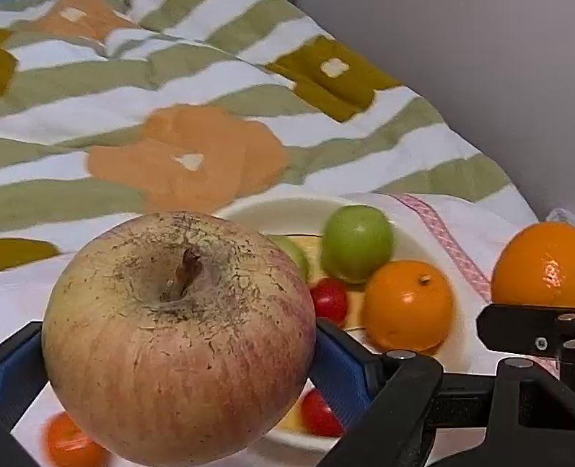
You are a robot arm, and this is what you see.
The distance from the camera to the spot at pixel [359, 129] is 84cm.
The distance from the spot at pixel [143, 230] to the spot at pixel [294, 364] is 5cm.
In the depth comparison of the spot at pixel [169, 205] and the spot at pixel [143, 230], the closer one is the spot at pixel [143, 230].
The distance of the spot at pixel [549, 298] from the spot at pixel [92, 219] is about 55cm.
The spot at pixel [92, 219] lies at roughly 62cm from the camera.
